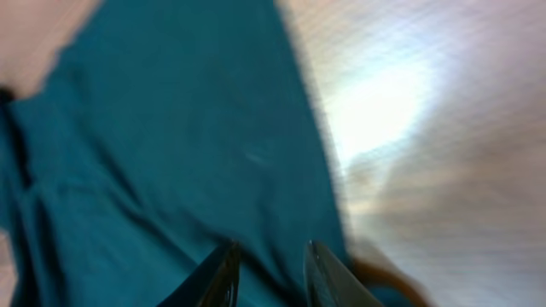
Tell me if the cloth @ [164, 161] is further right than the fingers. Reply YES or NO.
NO
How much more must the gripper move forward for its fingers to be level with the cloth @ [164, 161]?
Still 0.146 metres.
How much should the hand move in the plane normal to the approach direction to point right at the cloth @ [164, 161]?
Move 0.095 metres to the left and 0.037 metres down.
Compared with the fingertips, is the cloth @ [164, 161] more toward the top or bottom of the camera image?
The cloth @ [164, 161] is nearer the top of the camera image than the fingertips.
